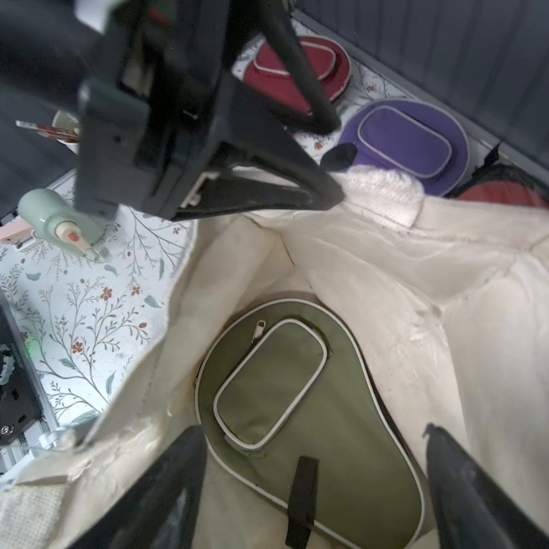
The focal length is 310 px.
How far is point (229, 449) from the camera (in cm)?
32.5
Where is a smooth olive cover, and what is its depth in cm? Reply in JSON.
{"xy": [271, 381], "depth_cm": 35.1}
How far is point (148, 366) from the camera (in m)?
0.18
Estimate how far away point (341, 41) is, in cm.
61.1
